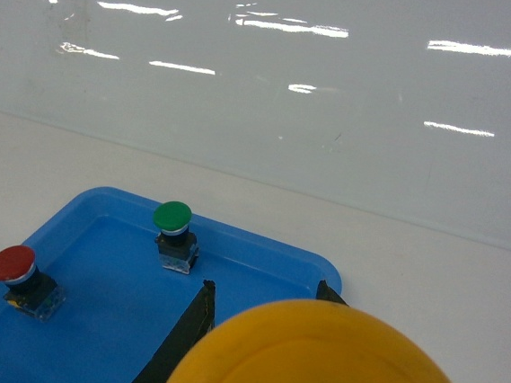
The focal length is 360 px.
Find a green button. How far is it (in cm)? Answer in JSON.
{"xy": [172, 216], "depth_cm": 34.7}
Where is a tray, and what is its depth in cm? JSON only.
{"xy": [9, 367], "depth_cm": 31.7}
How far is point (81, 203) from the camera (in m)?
0.434
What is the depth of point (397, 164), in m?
0.441
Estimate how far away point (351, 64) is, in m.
0.424
